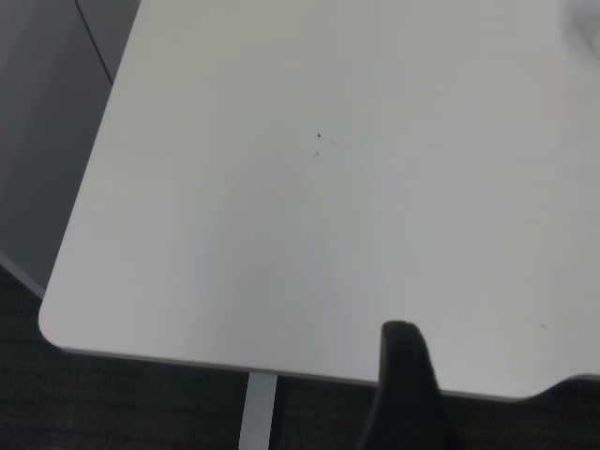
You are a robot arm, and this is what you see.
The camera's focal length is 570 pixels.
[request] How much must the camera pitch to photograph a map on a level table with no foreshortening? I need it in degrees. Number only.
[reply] 27
